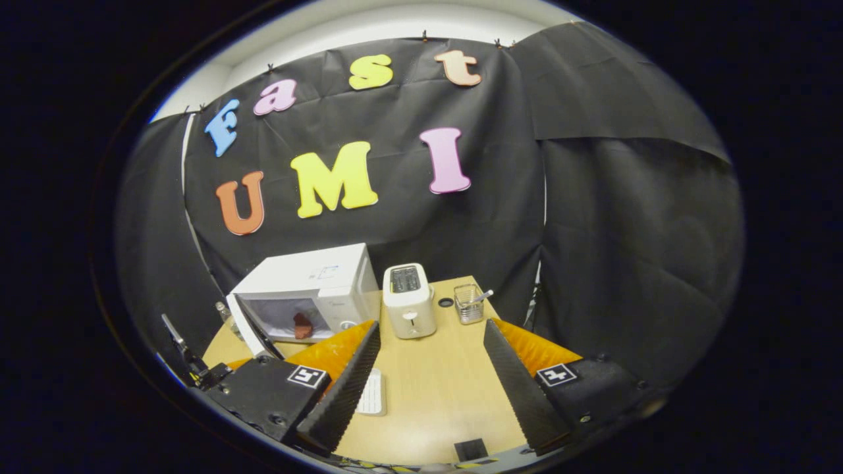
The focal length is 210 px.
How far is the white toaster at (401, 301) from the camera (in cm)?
54.9
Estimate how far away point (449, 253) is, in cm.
93.1
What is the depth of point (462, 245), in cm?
92.7
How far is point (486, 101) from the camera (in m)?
0.699
